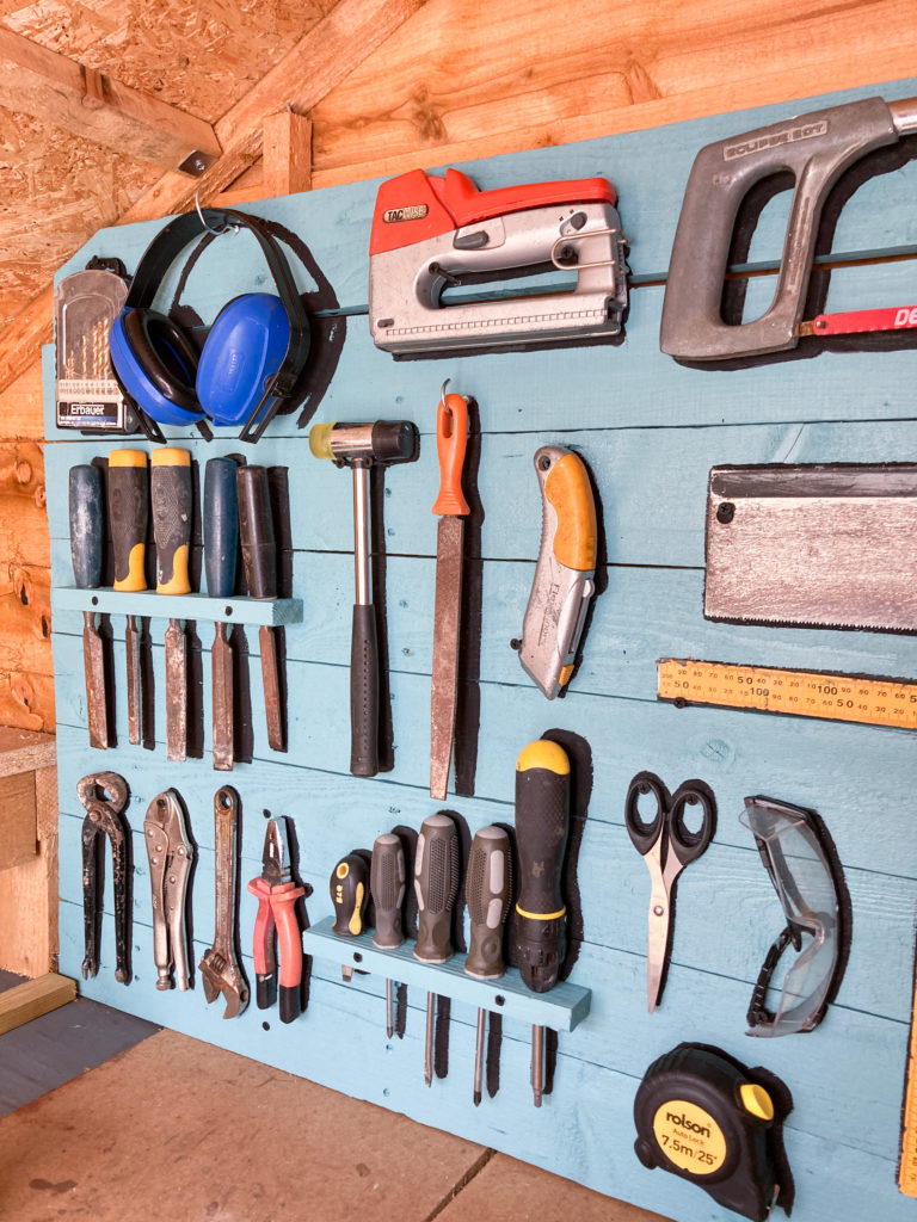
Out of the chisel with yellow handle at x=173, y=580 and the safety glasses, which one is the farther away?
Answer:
chisel with yellow handle
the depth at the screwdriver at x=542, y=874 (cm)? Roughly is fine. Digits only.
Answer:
86
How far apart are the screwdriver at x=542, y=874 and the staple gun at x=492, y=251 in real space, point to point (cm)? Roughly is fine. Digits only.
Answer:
43
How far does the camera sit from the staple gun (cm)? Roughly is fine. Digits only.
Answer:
84
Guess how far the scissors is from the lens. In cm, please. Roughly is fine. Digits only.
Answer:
85
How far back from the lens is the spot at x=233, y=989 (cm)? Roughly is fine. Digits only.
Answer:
104
